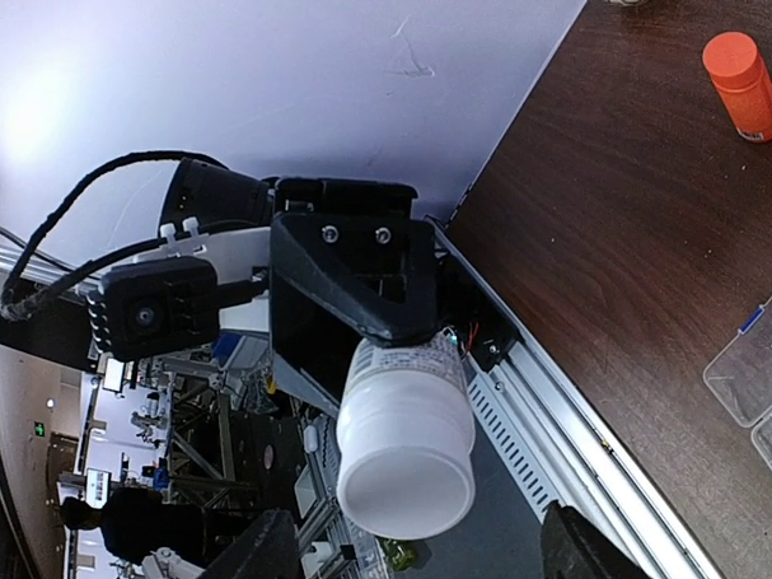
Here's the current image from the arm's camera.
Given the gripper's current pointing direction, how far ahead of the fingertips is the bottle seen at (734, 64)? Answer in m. 0.236 metres.
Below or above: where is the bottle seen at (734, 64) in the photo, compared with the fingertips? Above.
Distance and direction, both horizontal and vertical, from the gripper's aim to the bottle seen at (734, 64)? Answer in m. Right 0.256 metres, up 0.165 metres.
